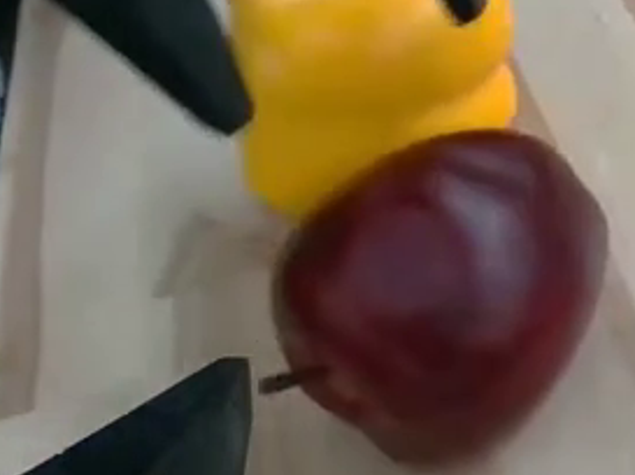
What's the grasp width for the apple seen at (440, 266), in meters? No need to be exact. around 0.06 m
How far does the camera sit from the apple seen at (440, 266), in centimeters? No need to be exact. around 14 cm
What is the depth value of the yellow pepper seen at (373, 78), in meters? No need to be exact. around 0.18 m
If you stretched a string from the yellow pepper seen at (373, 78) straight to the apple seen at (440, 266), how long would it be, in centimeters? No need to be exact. around 6 cm
